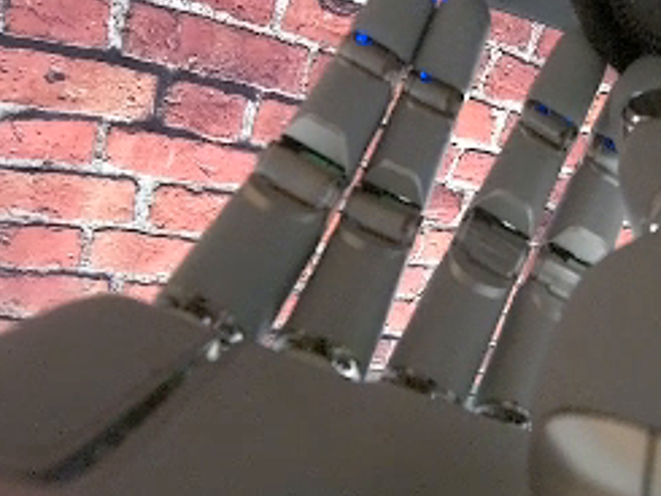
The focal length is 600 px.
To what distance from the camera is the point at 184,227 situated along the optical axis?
85.2cm

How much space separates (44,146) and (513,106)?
574mm

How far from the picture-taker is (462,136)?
0.853m

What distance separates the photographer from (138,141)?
2.523 feet

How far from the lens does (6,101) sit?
2.321 ft

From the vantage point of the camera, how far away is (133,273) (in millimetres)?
875

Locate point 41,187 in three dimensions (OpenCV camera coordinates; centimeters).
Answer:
(-30.3, -6.3, 77.8)

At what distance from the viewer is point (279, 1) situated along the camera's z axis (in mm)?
706

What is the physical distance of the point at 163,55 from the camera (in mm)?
717

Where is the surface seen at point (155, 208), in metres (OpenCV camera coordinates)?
(-0.202, -0.045, 0.828)

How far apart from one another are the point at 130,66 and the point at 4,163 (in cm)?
16.4

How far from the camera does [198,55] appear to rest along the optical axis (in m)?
0.725

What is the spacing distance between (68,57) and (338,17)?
27.7 centimetres

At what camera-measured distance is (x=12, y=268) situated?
836 millimetres

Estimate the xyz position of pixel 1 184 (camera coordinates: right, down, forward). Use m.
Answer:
(-0.336, -0.064, 0.766)
